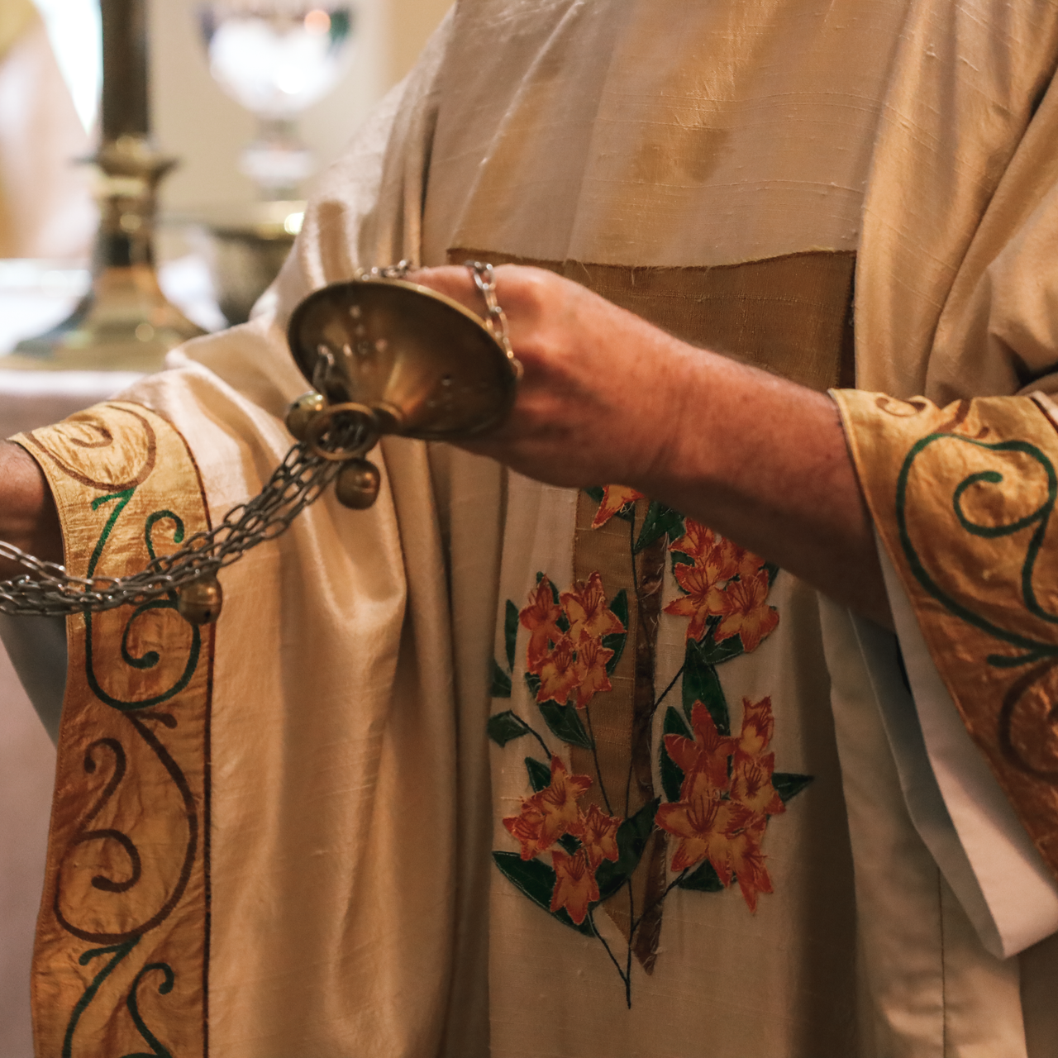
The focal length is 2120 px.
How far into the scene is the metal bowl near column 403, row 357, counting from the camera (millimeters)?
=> 754 mm or so.
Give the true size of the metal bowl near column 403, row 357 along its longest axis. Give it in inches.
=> Around 3.3 in, longest side.
